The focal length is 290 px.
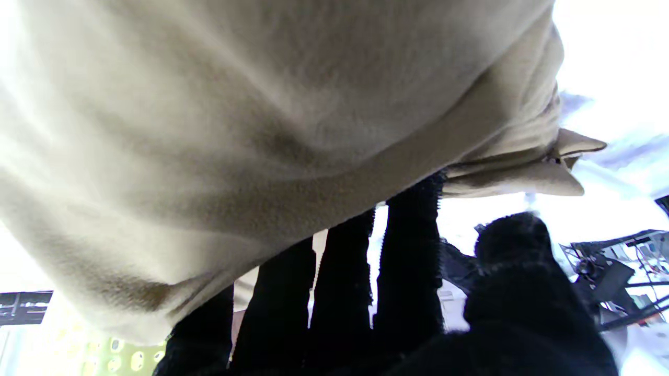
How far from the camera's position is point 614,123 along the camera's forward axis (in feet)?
1.013

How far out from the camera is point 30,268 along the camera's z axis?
0.345 meters

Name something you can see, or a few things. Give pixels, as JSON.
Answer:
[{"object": "fabric", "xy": [261, 130]}]

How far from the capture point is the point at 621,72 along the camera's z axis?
23.8cm

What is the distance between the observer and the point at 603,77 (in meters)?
0.239

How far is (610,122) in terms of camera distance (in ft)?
0.997

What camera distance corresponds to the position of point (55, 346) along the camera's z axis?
0.841ft
